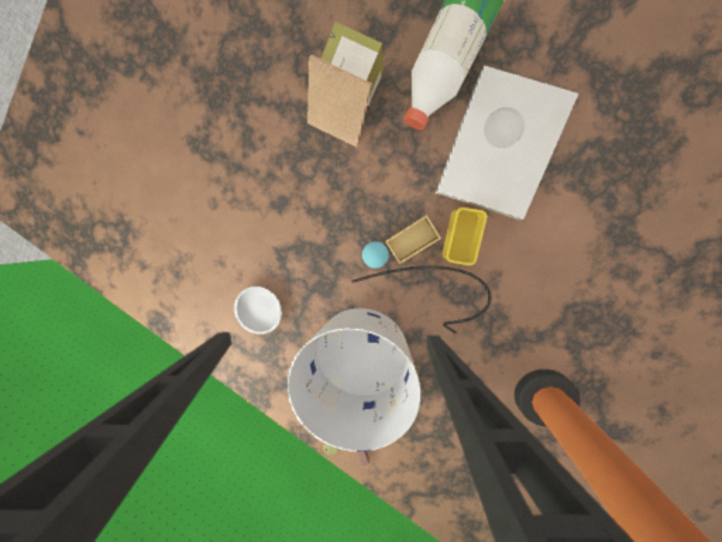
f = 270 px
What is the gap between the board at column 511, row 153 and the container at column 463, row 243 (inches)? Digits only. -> 0.3
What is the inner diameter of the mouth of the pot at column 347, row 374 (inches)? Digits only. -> 6.7
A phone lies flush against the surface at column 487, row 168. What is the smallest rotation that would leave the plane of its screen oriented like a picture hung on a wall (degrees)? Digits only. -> 90
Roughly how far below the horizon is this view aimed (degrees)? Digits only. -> 79
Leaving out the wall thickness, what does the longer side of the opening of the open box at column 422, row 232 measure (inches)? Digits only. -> 2.5
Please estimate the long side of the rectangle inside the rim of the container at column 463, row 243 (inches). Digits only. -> 2.8
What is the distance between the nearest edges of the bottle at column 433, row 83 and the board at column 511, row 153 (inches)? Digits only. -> 0.7
